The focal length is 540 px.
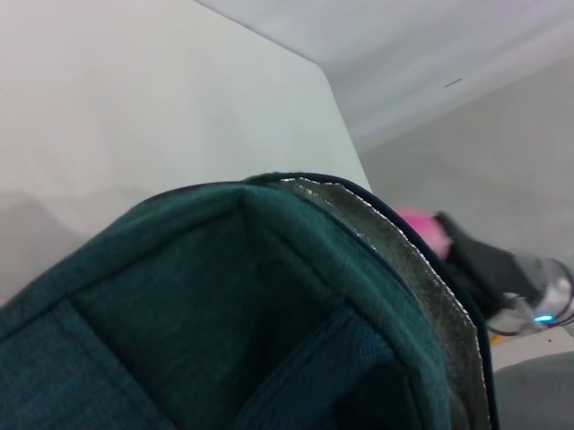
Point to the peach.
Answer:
[423,227]

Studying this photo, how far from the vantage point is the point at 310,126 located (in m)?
0.726

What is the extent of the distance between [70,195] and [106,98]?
94 millimetres

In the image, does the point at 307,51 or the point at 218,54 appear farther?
the point at 307,51

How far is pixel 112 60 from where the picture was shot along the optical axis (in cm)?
40.2

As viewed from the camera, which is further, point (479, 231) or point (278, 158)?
point (479, 231)

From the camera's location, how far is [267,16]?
0.646 m

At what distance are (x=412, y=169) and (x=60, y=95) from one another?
1.283 meters

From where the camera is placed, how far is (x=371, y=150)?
151.9cm

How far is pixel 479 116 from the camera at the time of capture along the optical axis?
4.728 ft

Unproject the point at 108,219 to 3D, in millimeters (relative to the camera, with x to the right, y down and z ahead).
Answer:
(-105, 1, 332)

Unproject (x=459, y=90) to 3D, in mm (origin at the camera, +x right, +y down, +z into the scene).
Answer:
(414, -298, 1279)

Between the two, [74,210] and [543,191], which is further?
[543,191]

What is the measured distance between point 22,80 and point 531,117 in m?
1.364

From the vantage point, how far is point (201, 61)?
0.524 metres

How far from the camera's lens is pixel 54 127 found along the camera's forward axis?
1.066 ft

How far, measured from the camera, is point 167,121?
17.01 inches

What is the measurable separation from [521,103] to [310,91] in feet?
2.800
